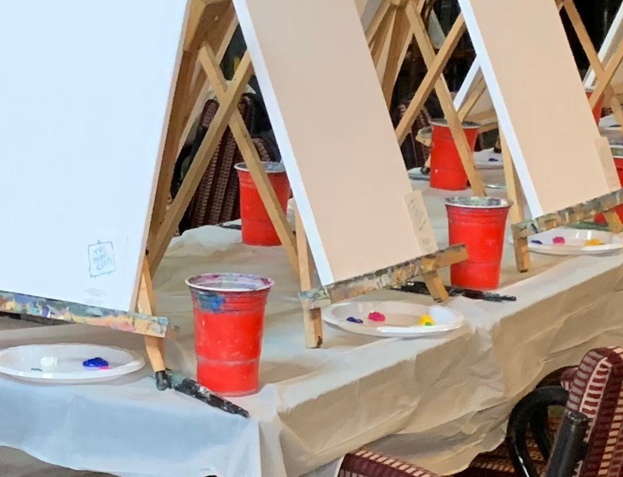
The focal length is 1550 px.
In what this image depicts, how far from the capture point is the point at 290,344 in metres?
2.41

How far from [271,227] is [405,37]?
708 millimetres

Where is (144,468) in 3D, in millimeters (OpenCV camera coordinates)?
(-225, 309, 2117)

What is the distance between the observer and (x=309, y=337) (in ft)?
7.86

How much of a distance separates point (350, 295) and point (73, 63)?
0.55 metres

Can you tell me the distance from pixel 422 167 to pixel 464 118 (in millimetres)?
175

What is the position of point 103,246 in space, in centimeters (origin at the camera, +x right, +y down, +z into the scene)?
(-30, 1, 227)

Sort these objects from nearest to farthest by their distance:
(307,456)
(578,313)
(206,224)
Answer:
1. (307,456)
2. (578,313)
3. (206,224)

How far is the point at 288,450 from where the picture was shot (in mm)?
2113

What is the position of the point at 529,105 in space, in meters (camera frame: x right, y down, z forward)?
(0.44, -0.27, 3.12)

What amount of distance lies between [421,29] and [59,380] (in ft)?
4.53

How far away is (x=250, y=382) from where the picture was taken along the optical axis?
7.01ft

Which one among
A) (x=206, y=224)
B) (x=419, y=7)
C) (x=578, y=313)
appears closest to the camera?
(x=578, y=313)

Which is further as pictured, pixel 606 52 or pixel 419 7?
pixel 606 52

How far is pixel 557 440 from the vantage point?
2.02 metres

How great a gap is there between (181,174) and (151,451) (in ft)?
8.77

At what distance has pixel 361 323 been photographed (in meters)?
2.53

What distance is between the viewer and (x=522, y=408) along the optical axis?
8.38 feet

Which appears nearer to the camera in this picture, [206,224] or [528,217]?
[528,217]

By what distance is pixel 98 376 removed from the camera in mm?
2195

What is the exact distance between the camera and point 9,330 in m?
2.44

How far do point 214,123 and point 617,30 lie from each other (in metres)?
2.22

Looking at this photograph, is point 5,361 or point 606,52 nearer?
point 5,361
